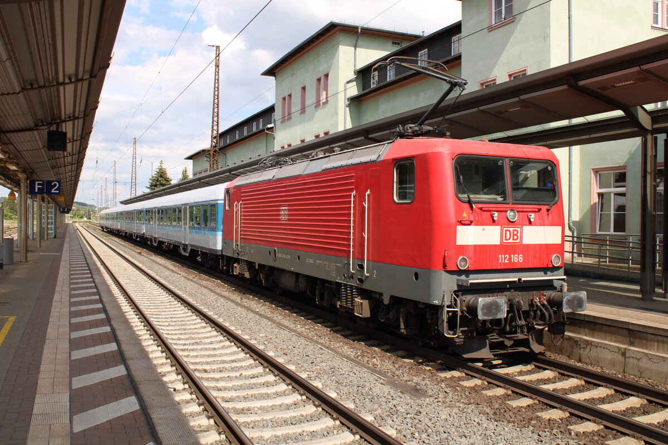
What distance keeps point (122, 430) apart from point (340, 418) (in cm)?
215

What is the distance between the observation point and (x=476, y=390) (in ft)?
20.7

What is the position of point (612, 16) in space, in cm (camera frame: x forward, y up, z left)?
(1747, 705, -955)

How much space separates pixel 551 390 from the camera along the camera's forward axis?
243 inches

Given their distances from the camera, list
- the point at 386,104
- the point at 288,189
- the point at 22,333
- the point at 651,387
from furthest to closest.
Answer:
the point at 386,104 > the point at 288,189 > the point at 22,333 > the point at 651,387

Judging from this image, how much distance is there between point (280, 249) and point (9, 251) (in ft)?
47.8

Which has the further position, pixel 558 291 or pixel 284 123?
pixel 284 123

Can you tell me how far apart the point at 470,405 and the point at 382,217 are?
314 centimetres

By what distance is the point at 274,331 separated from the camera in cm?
932

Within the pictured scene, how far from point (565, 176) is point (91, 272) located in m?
16.8

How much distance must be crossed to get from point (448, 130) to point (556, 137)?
93.2 inches

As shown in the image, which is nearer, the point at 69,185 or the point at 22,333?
the point at 22,333

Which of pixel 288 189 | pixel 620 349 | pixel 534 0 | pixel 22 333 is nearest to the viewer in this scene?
pixel 620 349

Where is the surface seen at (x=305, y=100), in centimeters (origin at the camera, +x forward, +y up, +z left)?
(3173, 761, 179)

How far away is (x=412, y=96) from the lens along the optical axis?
2292 cm

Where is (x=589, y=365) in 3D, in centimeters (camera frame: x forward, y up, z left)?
(762, -214, -382)

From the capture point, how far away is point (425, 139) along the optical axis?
7.34m

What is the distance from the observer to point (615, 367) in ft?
23.8

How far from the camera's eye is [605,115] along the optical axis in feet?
55.7

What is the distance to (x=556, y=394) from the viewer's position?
19.2 ft

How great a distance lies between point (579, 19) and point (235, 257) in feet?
44.5

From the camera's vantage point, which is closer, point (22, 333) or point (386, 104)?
point (22, 333)

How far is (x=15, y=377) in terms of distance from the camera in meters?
6.41
